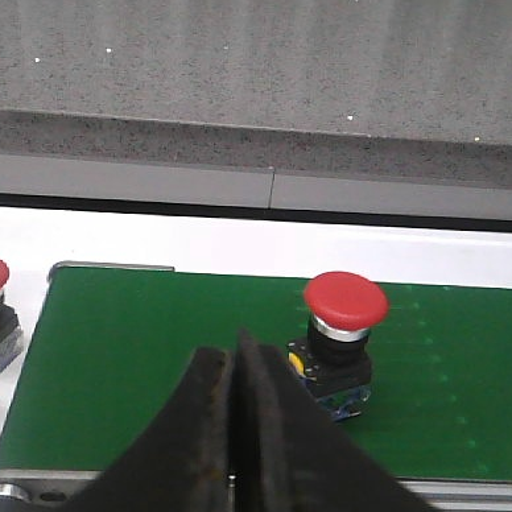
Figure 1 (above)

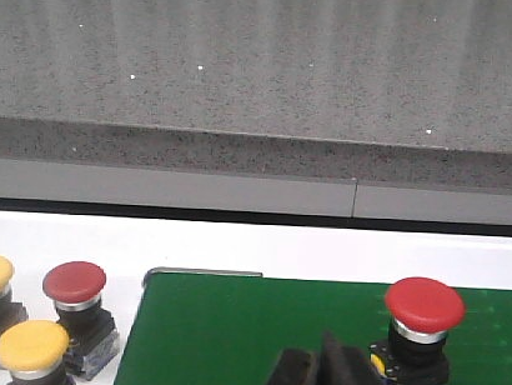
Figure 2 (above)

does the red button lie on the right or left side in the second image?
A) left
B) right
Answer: B
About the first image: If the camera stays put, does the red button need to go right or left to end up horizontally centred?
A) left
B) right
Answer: A
